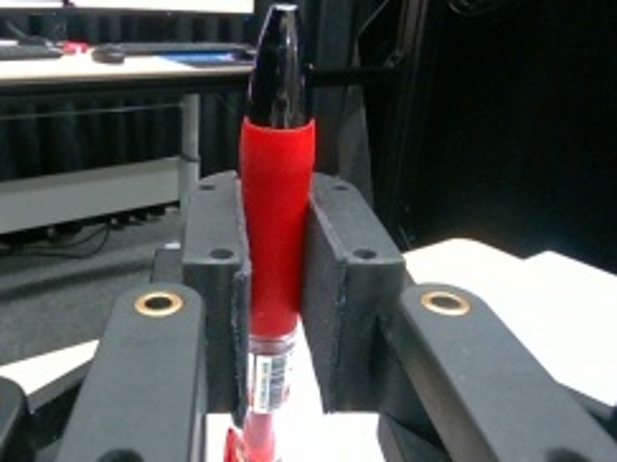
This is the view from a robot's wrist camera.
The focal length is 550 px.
**How far does the camera sit from the surface at column 311, row 277? No need to be exact.**
About 10 cm

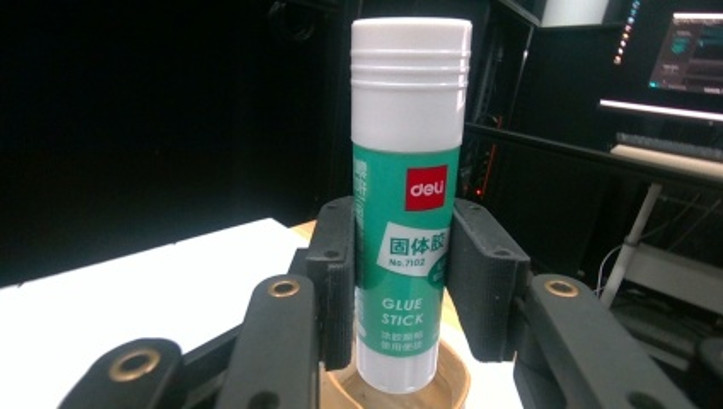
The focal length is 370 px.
**How far does the camera sit from the surface at column 474, row 46? No need to be exact.**
About 127 cm

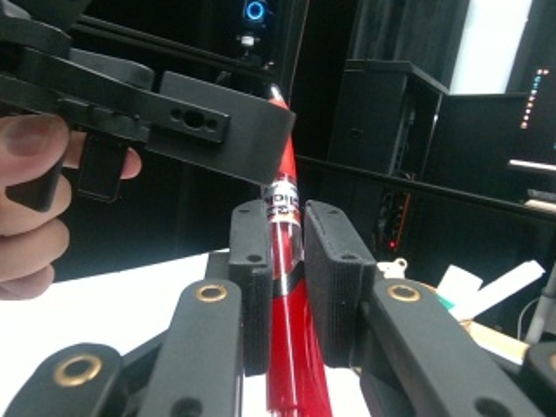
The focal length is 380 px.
**How far does the camera sit from the surface at column 330, row 26? No need to be exact.**
About 137 cm

